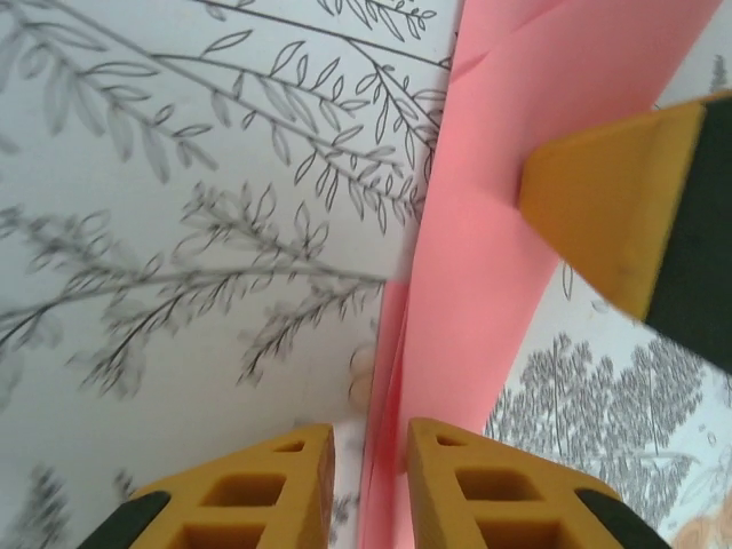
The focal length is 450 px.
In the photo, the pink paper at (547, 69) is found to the right of the gripper.
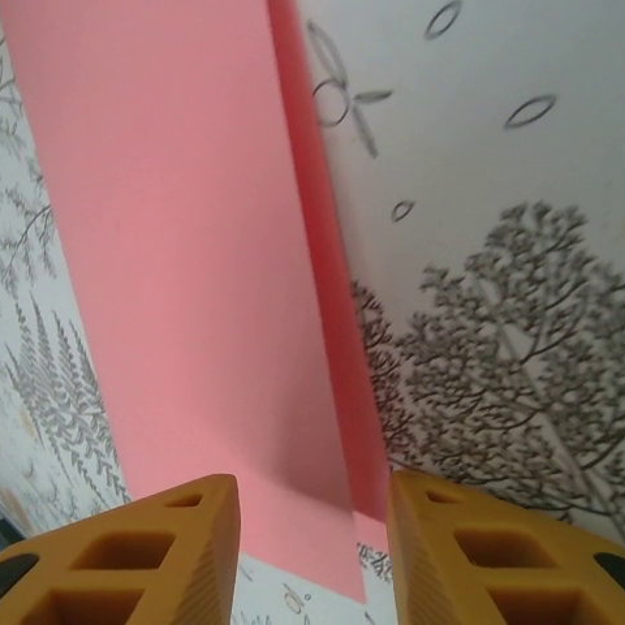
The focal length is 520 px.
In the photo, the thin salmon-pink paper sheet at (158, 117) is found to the left of the gripper.
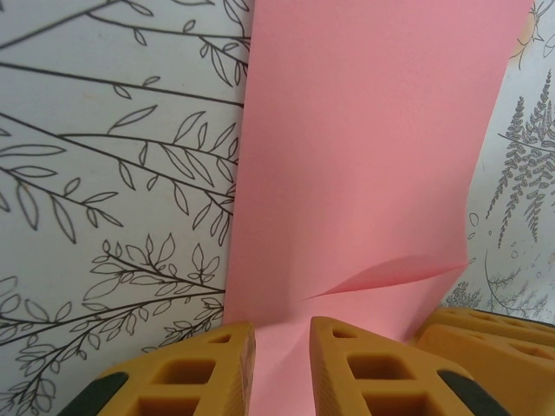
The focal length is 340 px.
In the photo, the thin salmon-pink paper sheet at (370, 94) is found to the right of the gripper.
